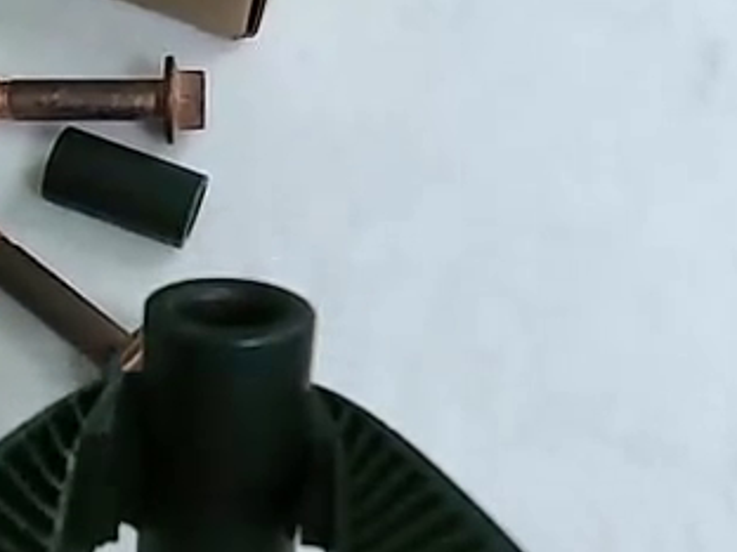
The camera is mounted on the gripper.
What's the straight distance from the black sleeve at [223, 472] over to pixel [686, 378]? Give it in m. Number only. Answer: 0.164
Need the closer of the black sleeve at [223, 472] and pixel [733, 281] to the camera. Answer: black sleeve at [223, 472]
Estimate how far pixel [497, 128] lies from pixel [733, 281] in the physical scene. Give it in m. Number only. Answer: 0.069
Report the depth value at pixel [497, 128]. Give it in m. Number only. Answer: 0.278
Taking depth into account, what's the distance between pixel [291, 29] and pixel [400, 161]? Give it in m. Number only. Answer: 0.046
